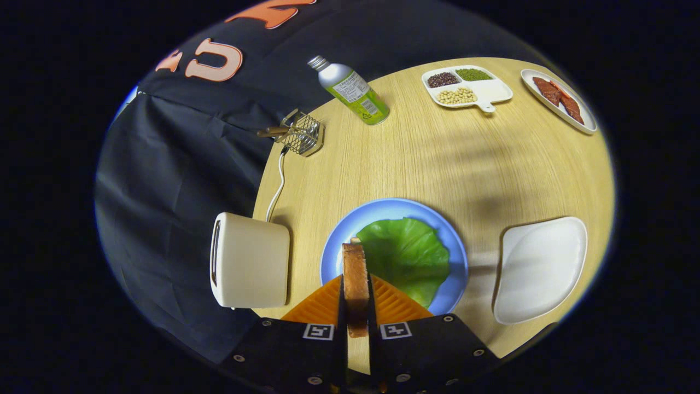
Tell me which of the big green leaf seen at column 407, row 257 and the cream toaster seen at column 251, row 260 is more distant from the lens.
The cream toaster.
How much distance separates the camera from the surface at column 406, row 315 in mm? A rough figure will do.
78 millimetres.
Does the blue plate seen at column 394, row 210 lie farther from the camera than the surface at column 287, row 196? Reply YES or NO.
NO.
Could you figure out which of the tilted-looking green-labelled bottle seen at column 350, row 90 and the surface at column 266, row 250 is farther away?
The surface at column 266, row 250.
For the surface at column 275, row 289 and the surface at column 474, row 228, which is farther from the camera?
The surface at column 275, row 289.
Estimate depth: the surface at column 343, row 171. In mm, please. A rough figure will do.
345 millimetres.
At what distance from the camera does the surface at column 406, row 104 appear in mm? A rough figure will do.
296 millimetres.
